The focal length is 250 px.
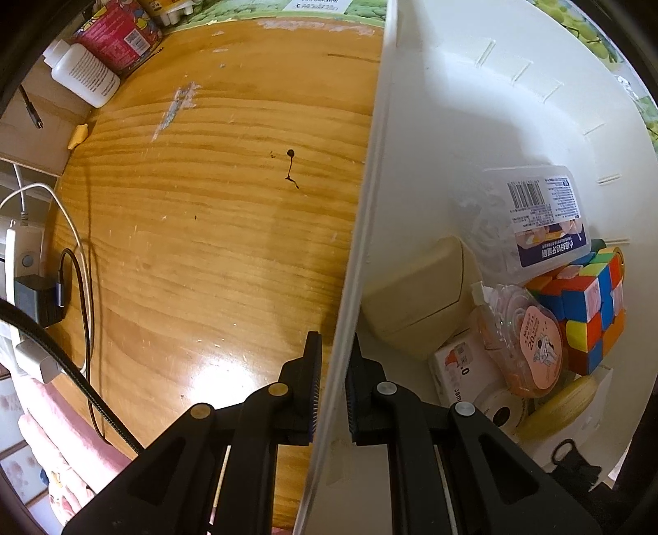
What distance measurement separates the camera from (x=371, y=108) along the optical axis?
174 mm

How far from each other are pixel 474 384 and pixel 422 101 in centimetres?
22.6

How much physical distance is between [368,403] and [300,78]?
0.23 metres

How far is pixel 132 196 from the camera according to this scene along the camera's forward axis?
0.18m

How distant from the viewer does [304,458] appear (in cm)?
18.0

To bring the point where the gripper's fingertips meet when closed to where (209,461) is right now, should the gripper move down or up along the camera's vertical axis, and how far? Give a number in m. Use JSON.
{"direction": "down", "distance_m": 0.018}

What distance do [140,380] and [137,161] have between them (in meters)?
0.22

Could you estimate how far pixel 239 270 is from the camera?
0.18 m

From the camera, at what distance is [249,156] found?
0.18m

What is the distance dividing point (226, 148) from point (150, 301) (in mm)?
145

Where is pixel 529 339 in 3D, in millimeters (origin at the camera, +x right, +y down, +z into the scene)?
(126, 39, 119)

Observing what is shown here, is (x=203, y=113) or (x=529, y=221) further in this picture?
(x=203, y=113)

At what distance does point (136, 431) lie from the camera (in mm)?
189

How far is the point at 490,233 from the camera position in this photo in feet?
0.48

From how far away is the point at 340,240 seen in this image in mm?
178

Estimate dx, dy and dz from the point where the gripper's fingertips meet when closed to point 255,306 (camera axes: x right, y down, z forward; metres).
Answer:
(-0.052, -0.013, 0.050)

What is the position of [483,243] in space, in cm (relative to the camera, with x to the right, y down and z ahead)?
(10.6, -2.2, 14.9)

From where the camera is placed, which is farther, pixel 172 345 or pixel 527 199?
pixel 172 345

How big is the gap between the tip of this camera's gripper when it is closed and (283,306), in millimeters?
60

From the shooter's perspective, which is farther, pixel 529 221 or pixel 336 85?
pixel 336 85

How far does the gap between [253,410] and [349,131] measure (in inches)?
7.58

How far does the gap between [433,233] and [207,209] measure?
0.559 ft

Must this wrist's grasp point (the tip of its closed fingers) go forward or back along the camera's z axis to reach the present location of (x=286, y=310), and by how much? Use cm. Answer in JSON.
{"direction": "forward", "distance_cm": 4.9}

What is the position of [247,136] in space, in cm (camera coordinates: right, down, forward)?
(-6.5, -11.4, 17.6)

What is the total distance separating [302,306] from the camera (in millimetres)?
180
